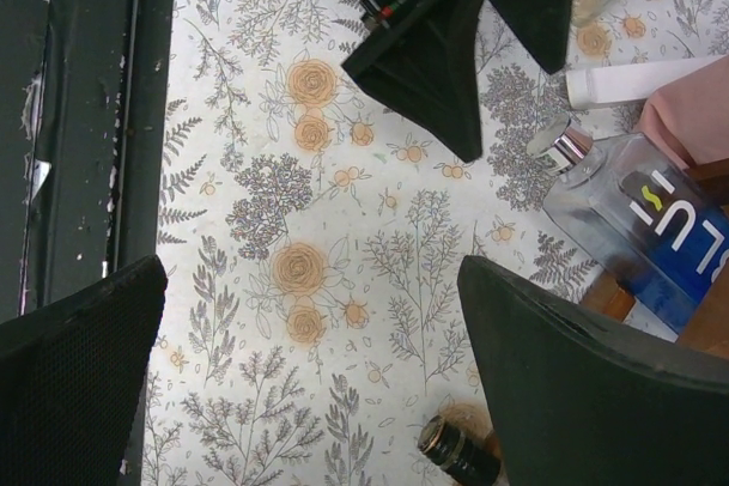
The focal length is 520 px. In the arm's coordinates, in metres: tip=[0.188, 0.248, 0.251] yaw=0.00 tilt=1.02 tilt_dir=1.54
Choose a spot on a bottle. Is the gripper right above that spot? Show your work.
Bottle: pixel (637, 213)
Where the gripper would land: (298, 276)
Offset right in the picture ≈ 0.201 m
Offset up in the picture ≈ 0.036 m
Picture right, in the arm's axes = (cos(yaw), sin(yaw)) = (cos(0.00), sin(0.00)) = (1.000, 0.000)
Picture up, in the arm's axes = (-sin(yaw), cos(yaw)) = (0.000, 1.000)
Move = offset right × picture right + offset up × picture up = 0.201 × (1.000, 0.000) + 0.036 × (0.000, 1.000) = (0.201, 0.036) m
New position = tip + move = (0.188, 0.248) + (0.201, 0.036) = (0.389, 0.284) m
Distance to move = √(0.201² + 0.036²) = 0.204 m
Lined up (within 0.02 m)? 0.204 ≥ 0.02, so no
